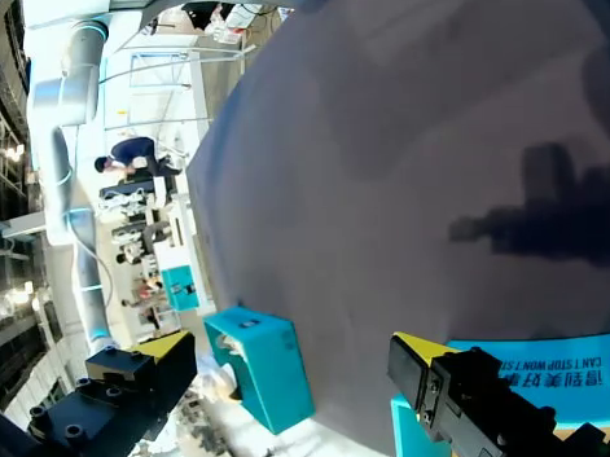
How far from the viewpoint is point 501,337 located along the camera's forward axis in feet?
0.840

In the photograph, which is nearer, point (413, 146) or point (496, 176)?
point (496, 176)

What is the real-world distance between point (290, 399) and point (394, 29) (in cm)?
79.7

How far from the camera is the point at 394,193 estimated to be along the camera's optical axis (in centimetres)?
36.6

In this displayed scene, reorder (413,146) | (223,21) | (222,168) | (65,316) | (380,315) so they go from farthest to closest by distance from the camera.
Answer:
(65,316), (223,21), (222,168), (380,315), (413,146)

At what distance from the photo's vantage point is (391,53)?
1.023 ft

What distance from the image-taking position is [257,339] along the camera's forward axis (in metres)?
0.586

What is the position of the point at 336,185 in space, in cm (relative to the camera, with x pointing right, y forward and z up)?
(5.2, 45.3, 7.1)

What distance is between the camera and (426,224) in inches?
13.06

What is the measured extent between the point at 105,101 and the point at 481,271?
14.025ft

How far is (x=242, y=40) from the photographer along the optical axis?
2.024 metres

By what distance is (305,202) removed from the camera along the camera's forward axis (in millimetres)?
527

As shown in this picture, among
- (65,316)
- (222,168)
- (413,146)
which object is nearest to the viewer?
(413,146)

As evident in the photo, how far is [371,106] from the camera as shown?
1.195 ft

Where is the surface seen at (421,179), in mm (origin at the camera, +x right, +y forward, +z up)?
(150, 327, 63)

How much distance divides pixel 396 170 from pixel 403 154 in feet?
0.079

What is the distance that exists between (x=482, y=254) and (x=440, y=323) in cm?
11.6

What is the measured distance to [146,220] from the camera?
195.14 inches

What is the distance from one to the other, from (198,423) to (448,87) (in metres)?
11.420

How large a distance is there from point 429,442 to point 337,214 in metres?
0.382

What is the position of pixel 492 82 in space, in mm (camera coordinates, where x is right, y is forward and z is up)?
(212, 220, 164)

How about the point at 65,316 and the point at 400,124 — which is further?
the point at 65,316

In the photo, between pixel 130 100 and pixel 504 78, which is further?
pixel 130 100
